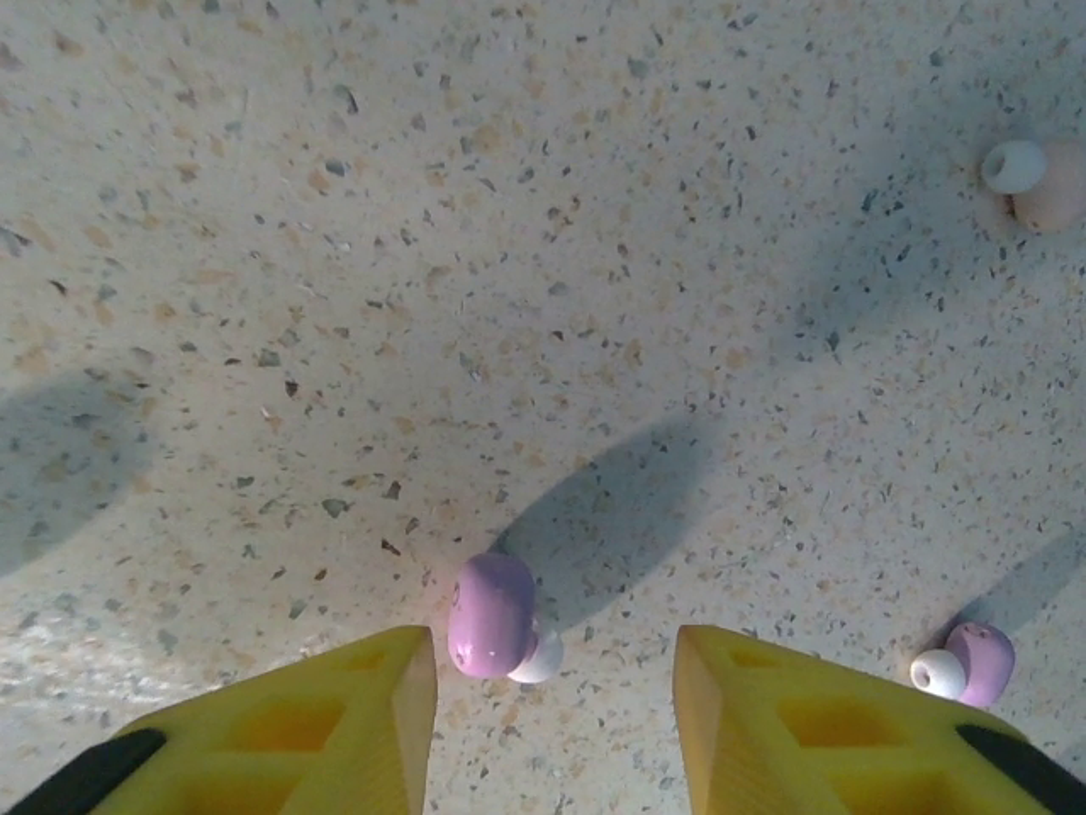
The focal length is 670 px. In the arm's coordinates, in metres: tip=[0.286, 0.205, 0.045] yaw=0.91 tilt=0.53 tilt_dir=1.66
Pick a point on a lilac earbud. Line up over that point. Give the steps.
Lilac earbud: pixel (496, 637)
Where the gripper would land: (509, 610)
Gap right in the picture ~ -0.002 m
Gap up in the picture ~ -0.004 m
Picture right, in the arm's axes = (cos(yaw), sin(yaw)) = (cos(0.91), sin(0.91)) = (0.614, 0.790)
Picture up, in the arm's axes = (-sin(yaw), cos(yaw)) = (-0.790, 0.614)
Move = gap right * picture right + gap up * picture up = -0.002 * (0.614, 0.790) + (-0.004) * (-0.790, 0.614) = (0.002, -0.004) m
Target = tip + move = (0.286, 0.205) + (0.002, -0.004) = (0.288, 0.201) m
Length of the move = sqrt(0.002**2 + (-0.004)**2) = 0.004 m
Already lined up (within 0.02 m)? 0.004 < 0.02, so yes
